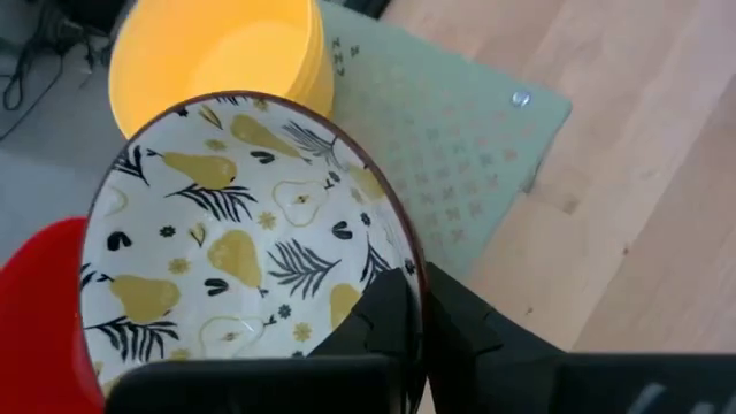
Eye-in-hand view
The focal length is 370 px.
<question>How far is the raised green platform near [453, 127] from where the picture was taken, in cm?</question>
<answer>19.5</answer>
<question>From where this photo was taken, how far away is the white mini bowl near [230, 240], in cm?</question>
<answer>15.0</answer>
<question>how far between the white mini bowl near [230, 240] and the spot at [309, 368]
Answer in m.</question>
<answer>0.126</answer>
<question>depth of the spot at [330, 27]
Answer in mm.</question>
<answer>233</answer>
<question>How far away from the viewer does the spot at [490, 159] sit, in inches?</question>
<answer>7.3</answer>
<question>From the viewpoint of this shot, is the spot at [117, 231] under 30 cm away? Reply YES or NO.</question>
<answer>YES</answer>
